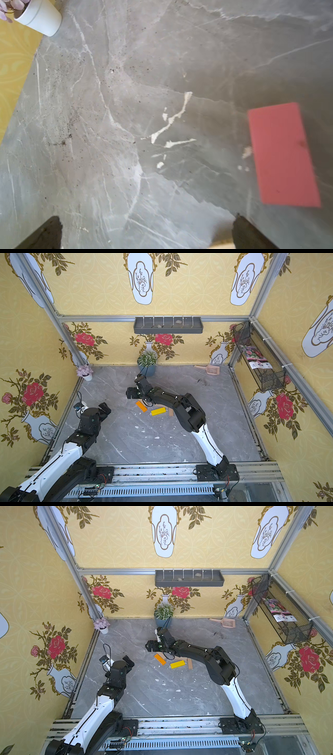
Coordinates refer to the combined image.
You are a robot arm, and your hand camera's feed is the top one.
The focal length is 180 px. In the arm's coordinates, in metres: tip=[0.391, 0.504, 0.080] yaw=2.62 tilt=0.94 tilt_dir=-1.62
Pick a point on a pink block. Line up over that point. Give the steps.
Pink block: at (283, 155)
Spot straight below the gripper: (185, 214)
Error right in the picture: about 0.072 m
Error up in the picture: about 0.037 m
Picture right, in the arm's axes = (cos(yaw), sin(yaw)) = (cos(2.62), sin(2.62)) = (-0.867, 0.498)
Picture up, in the arm's axes = (-sin(yaw), cos(yaw)) = (-0.498, -0.867)
Move = error right * picture right + error up * picture up = 0.072 * (-0.867, 0.498) + 0.037 * (-0.498, -0.867) = (-0.081, 0.004) m
Goal = tip + move = (0.391, 0.504) + (-0.081, 0.004) = (0.310, 0.508) m
Length of the move = sqrt((-0.081)^2 + 0.004^2) = 0.081 m
Lined up before the move (within 0.02 m)? 0.081 >= 0.02, so no
